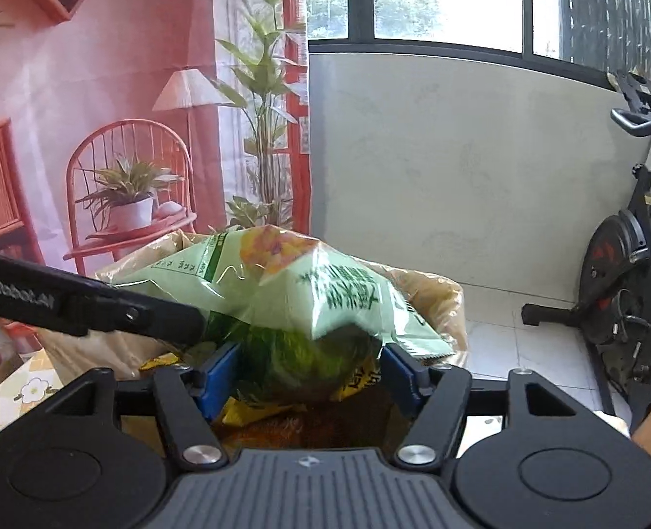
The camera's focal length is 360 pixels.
<question>I want to know how far pixel (485, 149) is from the camera. Use cm. No need to be exact. Answer in JSON.</question>
<answer>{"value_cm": 134}</answer>
<question>Which is the far one, pixel (553, 91) or pixel (126, 305)? Answer in JSON.</question>
<answer>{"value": "pixel (553, 91)"}</answer>
<question>Say whether pixel (42, 196) is located less than 60 cm from the camera that shot this. Answer in JSON.</question>
<answer>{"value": false}</answer>
<question>Report the depth value at pixel (269, 237). Use cm. No need to be exact. Answer in JSON.</question>
<answer>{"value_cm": 16}</answer>
<question>Pixel (229, 285) is how far from the camera? Use cm. No need to be exact. Answer in JSON.</question>
<answer>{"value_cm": 14}</answer>
<question>Is pixel (225, 213) less than 200 cm out from the lens? Answer in JSON.</question>
<answer>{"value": true}</answer>
<question>Based on this photo, what's the distance between pixel (126, 305) and pixel (269, 237)? Use cm. No need to be exact. Answer in JSON.</question>
<answer>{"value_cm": 7}</answer>
